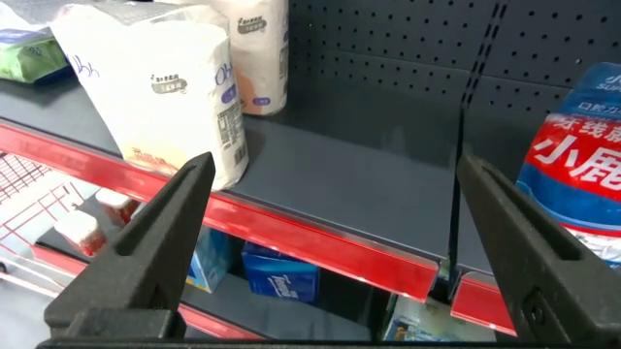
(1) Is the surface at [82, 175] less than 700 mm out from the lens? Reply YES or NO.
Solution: YES
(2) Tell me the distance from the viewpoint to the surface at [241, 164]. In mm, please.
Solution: 343 mm
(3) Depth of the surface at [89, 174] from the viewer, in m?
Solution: 0.398 m
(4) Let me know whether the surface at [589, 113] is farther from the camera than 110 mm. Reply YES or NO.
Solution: YES
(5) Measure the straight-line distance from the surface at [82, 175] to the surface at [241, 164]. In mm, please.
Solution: 224 mm
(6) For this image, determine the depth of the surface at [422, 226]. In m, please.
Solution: 0.307 m
